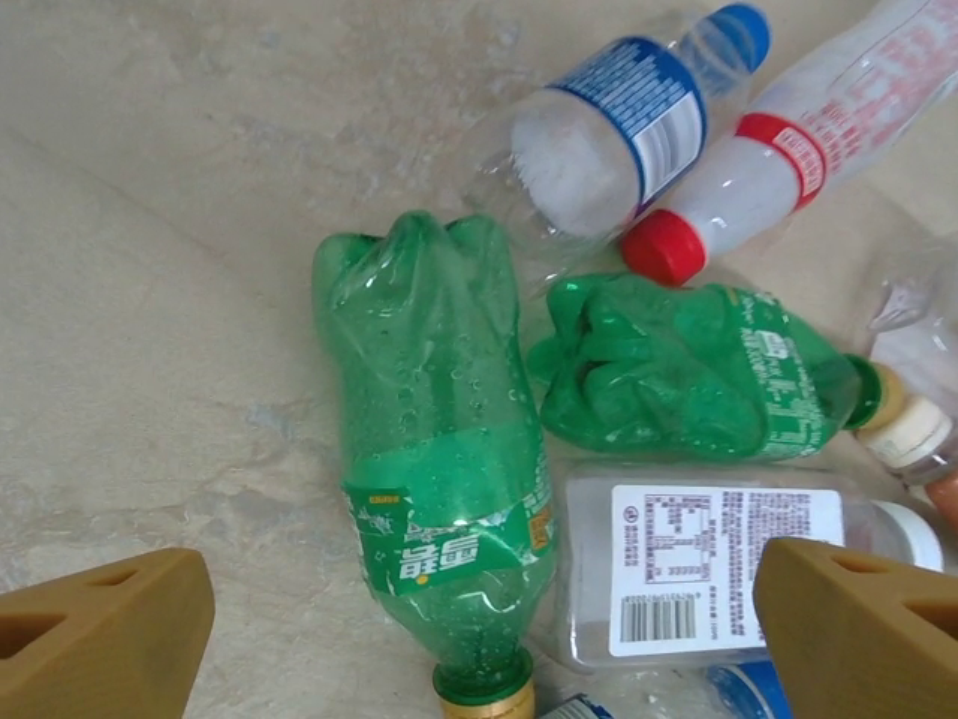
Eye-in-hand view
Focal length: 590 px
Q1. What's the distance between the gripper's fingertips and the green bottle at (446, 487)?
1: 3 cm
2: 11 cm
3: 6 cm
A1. 3

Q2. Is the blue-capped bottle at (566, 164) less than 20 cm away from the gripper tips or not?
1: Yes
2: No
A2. 1

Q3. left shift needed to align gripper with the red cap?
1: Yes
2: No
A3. 2

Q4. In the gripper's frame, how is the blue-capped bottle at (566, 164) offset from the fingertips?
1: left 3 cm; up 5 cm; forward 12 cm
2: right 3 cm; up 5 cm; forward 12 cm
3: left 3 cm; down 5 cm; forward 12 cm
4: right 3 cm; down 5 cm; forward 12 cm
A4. 2

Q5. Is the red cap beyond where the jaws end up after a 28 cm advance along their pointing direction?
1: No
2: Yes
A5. 1

